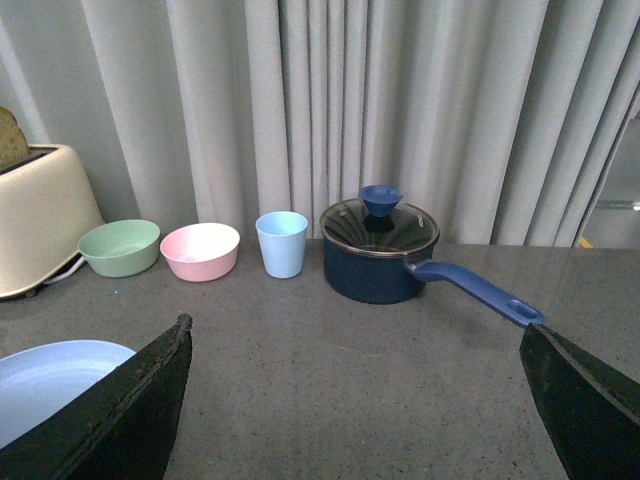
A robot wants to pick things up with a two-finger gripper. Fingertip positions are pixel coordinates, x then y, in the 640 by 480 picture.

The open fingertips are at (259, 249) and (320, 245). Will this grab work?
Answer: No

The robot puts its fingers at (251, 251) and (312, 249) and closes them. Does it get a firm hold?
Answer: Yes

